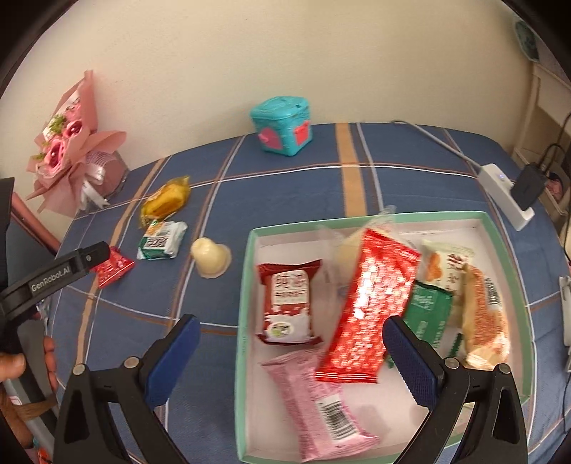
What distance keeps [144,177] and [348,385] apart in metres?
0.575

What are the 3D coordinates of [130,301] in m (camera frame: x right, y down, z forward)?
(-0.230, 0.072, 0.252)

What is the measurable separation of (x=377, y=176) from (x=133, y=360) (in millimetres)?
320

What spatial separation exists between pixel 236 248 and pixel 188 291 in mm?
80

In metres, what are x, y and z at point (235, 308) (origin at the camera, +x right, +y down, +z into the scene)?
(-0.057, 0.061, 0.223)

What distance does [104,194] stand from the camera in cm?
41.2

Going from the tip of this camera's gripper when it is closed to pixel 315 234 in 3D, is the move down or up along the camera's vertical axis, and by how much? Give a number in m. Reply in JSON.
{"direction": "up", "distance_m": 0.055}

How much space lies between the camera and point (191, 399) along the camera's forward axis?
175 mm

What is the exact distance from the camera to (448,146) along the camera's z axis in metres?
0.292

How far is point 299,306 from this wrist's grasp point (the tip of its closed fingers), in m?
0.057

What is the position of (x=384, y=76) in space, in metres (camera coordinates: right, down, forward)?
(0.178, -0.326, 0.283)

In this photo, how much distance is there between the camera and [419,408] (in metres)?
0.133

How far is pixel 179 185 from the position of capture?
0.307 metres

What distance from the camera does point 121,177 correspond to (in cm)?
45.4

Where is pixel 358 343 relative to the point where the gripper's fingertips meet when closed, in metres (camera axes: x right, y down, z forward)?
(0.051, 0.033, 0.020)

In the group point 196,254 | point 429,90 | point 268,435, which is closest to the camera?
point 268,435

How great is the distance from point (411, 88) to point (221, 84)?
1.223ft

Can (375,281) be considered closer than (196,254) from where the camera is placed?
Yes

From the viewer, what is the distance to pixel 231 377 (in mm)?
184

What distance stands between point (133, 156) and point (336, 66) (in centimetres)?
54.8

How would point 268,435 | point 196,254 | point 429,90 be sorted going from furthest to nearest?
point 429,90 → point 196,254 → point 268,435

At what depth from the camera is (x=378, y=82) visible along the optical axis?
29.6cm

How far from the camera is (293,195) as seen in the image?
0.286m

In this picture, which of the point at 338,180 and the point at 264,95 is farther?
the point at 264,95

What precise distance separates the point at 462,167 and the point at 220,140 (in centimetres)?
48.9

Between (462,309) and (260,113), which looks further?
(260,113)

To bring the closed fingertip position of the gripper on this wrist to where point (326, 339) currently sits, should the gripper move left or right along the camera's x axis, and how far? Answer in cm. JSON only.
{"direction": "right", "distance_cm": 3.2}
